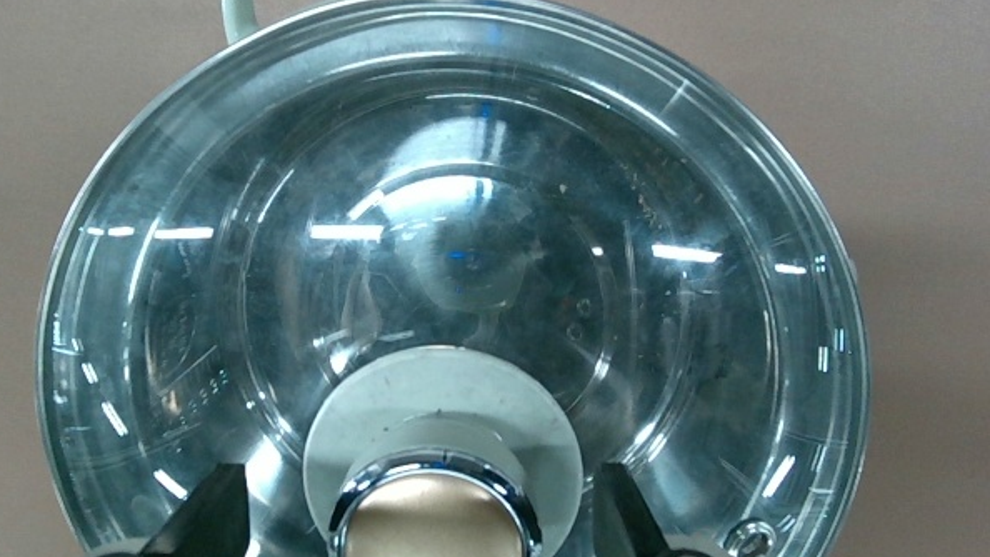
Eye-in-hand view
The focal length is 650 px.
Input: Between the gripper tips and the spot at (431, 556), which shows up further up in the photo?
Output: The gripper tips are further up in the photo.
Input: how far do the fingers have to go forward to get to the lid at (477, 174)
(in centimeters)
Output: Something like 5.4 cm.
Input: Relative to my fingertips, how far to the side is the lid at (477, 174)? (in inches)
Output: Around 0.6 in right.
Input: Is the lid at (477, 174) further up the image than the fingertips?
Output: Yes.
